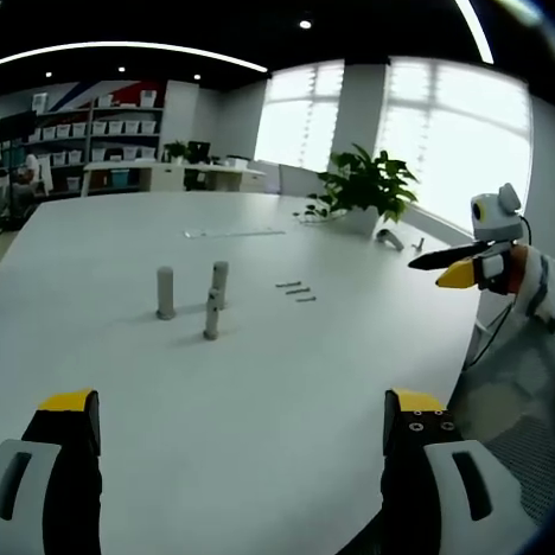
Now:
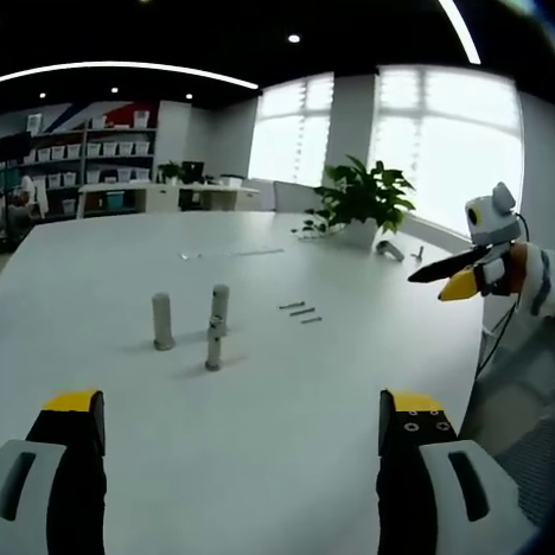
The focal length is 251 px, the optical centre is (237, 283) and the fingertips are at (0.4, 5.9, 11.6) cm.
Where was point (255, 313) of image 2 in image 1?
[253, 290]
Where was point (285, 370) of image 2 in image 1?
[279, 343]
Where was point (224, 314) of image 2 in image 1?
[223, 289]
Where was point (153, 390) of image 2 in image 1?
[153, 357]
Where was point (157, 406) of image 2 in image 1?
[156, 371]
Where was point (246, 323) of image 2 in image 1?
[244, 298]
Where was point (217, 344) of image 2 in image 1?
[215, 315]
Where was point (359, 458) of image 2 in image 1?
[353, 443]
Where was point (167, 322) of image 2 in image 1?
[170, 294]
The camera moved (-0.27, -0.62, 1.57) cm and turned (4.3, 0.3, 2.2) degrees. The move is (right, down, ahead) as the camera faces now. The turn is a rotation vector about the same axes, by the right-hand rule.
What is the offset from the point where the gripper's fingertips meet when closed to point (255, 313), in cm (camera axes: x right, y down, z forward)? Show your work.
Same point in image 1: (253, 290)
Lens distortion: small
Without the rotation = (253, 290) rotated by (-4.3, -0.3, -2.2) degrees = (252, 308)
Shift in y = 308 − 313 = -5 px, too small to triangulate
Depth ≈ 37.8 cm
Right of the camera = (x − centre x) × depth ÷ focal length = (255 − 237) × 37.8 ÷ 251 = 2.7 cm
Down from the camera = (y − centre y) × depth ÷ focal length = (313 − 283) × 37.8 ÷ 251 = 4.5 cm
Offset = (right, down, depth) − fingertips = (2.7, 4.5, 37.8) − (0.4, 5.9, 11.6) = (2.3, -1.4, 26.2) cm
Would the fingertips close on that exact spot? no
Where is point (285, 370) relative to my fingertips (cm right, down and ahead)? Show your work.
Same point in image 1: (279, 343)
Lens distortion: small
Without the rotation = (279, 343) rotated by (-4.3, -0.3, -2.2) degrees = (281, 362)
Shift in y = 362 − 370 = -8 px, too small to triangulate
Depth ≈ 27.1 cm
Right of the camera ≈ 5.5 cm
Down from the camera ≈ 9.9 cm
Offset = (right, down, depth) − fingertips = (5.5, 9.9, 27.1) − (0.4, 5.9, 11.6) = (5.1, 4.0, 15.5) cm
Would the fingertips close on that exact spot? no
